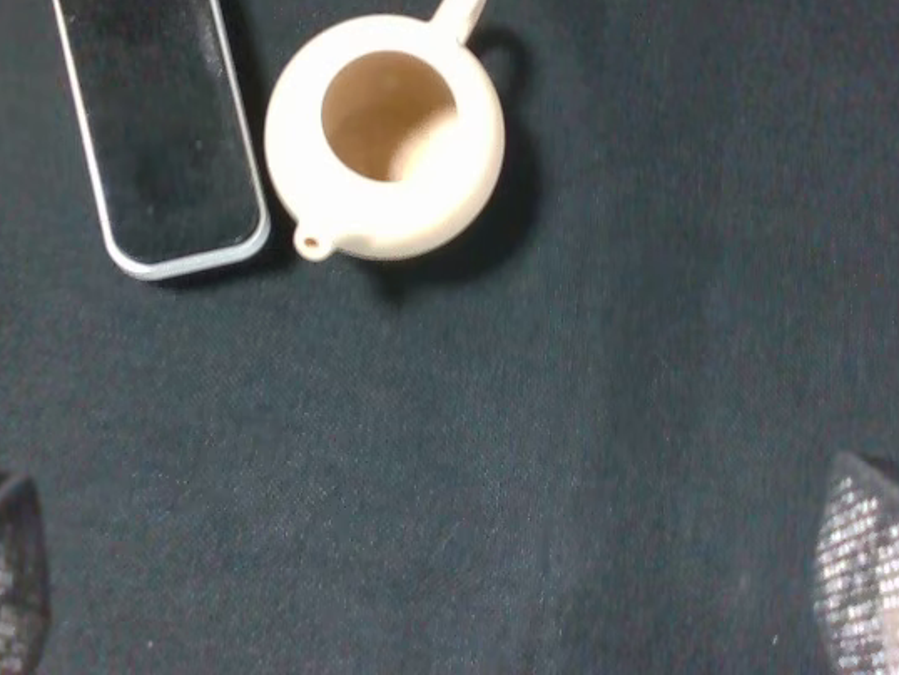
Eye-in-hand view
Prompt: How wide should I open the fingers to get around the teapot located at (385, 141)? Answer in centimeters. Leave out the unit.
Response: 8

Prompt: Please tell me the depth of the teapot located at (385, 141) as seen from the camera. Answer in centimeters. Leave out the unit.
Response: 39

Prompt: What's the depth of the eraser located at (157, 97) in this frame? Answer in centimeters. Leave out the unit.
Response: 37

